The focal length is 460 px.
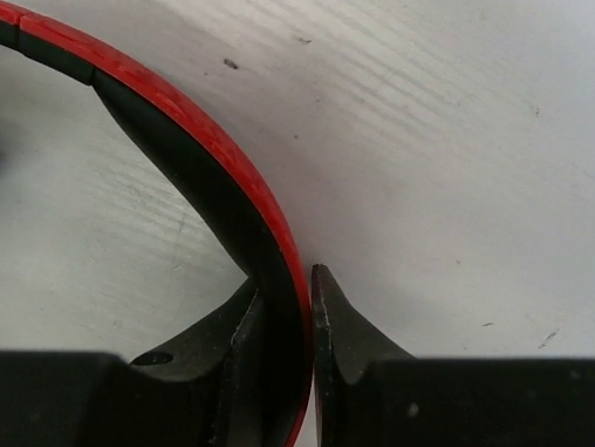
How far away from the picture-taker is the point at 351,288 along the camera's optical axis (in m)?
0.153

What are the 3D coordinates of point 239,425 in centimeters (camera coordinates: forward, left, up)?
(7.9, 1.0, -3.5)

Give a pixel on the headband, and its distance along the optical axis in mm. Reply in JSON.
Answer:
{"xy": [202, 160], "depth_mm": 108}

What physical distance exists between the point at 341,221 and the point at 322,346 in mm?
66

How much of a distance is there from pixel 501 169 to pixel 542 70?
1.22 inches

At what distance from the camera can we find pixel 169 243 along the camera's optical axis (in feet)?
0.485

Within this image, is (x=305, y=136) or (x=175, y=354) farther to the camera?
(x=305, y=136)

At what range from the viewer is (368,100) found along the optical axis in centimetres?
13.5

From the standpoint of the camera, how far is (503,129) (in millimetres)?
138

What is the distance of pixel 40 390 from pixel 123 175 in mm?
117

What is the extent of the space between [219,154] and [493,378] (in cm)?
8.7

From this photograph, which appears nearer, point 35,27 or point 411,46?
point 35,27

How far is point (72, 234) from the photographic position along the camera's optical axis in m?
0.147

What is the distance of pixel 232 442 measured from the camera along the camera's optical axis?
7.3 centimetres

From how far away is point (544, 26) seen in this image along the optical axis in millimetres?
130

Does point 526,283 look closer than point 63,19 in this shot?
No

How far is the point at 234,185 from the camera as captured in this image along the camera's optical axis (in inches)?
4.32

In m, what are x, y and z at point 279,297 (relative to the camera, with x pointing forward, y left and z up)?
(0.116, 0.004, -0.019)
